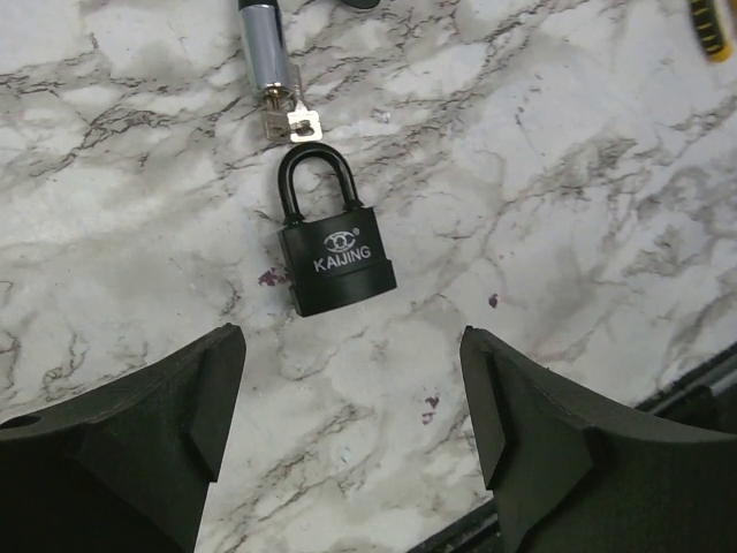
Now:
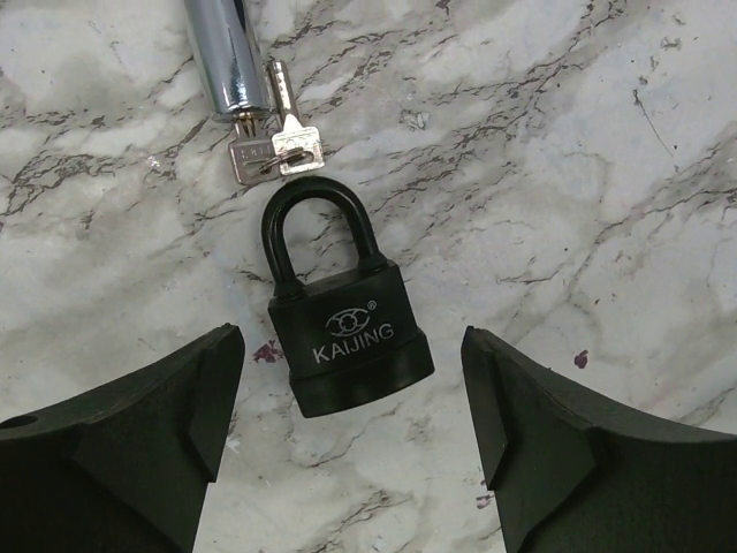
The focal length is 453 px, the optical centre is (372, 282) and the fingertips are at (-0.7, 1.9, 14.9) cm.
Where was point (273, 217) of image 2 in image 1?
[287, 167]
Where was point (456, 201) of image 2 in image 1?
[407, 174]
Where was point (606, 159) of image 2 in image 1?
[501, 157]
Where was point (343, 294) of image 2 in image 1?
[336, 222]
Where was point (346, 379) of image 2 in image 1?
[336, 284]
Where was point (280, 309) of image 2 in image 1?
[289, 230]
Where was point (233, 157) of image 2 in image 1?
[264, 120]
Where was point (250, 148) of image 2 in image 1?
[275, 116]
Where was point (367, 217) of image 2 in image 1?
[351, 173]
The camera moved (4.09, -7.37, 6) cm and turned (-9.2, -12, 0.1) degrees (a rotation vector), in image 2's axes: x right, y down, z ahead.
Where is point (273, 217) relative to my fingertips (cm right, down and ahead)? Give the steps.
In image 1: (287, 167)
Lens distortion: small
Without the rotation = (287, 167) rotated by (9.2, 12, -0.1) degrees = (381, 88)
Parallax in y = 88 - 217 = -129 px
Pixels from centre = 88 - 282 = -194 px
Depth = (focal length * move down - pixels from centre * move ahead) / parallax = (453 * (-7.37) - (-194) * 6) / (-129) = (-3338.61 - (-1164)) / (-129) = -2174.61 / (-129) = 16.9 cm
Right of the camera = (x - centre x) * depth / focal length = (273 - 372) * 16.9 / 453 = -3.7 cm
Down from the camera = (y - centre y) * depth / focal length = (217 - 282) * 16.9 / 453 = -2.4 cm
Offset = (right, down, depth) - fingertips = (-3.7, -2.4, 16.9) - (-0.7, 1.9, 14.9) = (-3.0, -4.3, 2.0) cm
Between the fingers? no
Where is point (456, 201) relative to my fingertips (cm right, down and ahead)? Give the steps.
In image 1: (407, 174)
Lens distortion: small
Without the rotation = (407, 174) rotated by (9.2, 12, -0.1) degrees = (510, 87)
Parallax in y = 87 - 201 = -114 px
Pixels from centre = 87 - 282 = -195 px
Depth = (focal length * move down - pixels from centre * move ahead) / parallax = (453 * (-7.37) - (-195) * 6) / (-114) = (-3338.61 - (-1170)) / (-114) = -2168.61 / (-114) = 19.0 cm
Right of the camera = (x - centre x) * depth / focal length = (456 - 372) * 19.0 / 453 = 3.5 cm
Down from the camera = (y - centre y) * depth / focal length = (201 - 282) * 19.0 / 453 = -3.4 cm
Offset = (right, down, depth) - fingertips = (3.5, -3.4, 19.0) - (-0.7, 1.9, 14.9) = (4.2, -5.3, 4.1) cm
Between the fingers? no
